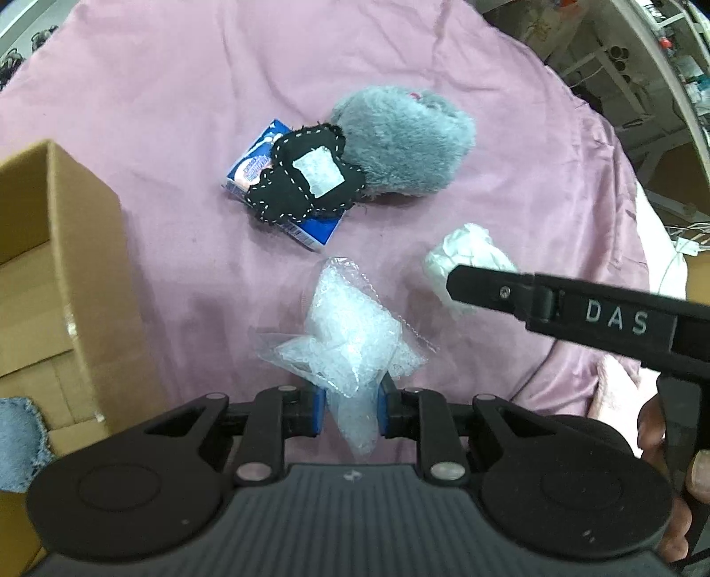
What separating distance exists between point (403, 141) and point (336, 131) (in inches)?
1.67

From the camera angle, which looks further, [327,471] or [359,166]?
[359,166]

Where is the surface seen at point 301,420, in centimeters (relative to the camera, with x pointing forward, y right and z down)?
(9.5, -1.5, 3.8)

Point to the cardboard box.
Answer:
(53,248)

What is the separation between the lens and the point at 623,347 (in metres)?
0.068

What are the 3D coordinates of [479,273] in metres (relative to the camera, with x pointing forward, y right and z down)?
(0.129, 0.053, -0.009)

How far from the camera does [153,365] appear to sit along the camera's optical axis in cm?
14.8

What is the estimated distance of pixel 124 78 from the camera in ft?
0.550

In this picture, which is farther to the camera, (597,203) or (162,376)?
(597,203)

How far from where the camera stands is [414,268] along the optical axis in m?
0.231

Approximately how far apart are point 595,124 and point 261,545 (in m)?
0.651

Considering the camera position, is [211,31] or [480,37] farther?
[480,37]

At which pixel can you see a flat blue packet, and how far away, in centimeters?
(323,230), 19.7 centimeters

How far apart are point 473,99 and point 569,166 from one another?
0.536ft

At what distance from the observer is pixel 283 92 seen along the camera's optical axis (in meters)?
0.213

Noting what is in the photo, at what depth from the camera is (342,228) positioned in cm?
21.8

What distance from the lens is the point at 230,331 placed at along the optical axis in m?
0.187

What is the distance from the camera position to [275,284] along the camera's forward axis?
19.9 cm

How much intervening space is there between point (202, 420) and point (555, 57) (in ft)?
3.334
